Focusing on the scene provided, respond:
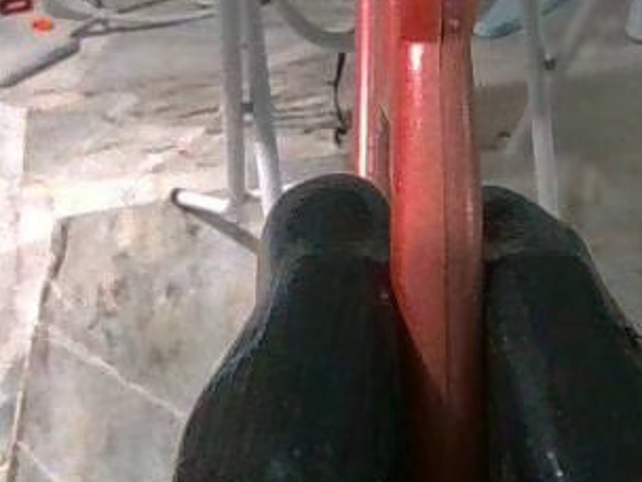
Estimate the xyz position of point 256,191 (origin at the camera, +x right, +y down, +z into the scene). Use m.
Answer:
(-0.078, -0.062, 1.065)

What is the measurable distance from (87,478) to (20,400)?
0.15 meters

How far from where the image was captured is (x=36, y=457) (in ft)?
3.35

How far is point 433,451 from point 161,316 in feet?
3.70

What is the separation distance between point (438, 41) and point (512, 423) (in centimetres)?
3.7

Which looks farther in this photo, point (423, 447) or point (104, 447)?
point (104, 447)

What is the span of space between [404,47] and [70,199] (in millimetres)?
1345

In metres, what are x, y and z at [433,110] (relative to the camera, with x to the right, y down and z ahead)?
(0.010, -0.012, 0.079)

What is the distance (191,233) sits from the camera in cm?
129.2

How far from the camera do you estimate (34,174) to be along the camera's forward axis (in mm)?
1416

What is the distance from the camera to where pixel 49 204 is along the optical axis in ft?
4.46

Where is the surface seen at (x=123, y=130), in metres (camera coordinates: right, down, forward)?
(-0.340, -0.194, 1.498)

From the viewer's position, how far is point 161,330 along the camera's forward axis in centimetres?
115.2

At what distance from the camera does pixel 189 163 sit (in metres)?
1.42

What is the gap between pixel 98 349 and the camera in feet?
3.72

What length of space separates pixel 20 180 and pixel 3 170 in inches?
1.95

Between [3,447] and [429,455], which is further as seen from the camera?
[3,447]

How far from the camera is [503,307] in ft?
0.22

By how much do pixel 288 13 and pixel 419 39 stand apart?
842mm

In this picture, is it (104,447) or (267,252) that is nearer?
(267,252)

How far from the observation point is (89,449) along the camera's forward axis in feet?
3.37
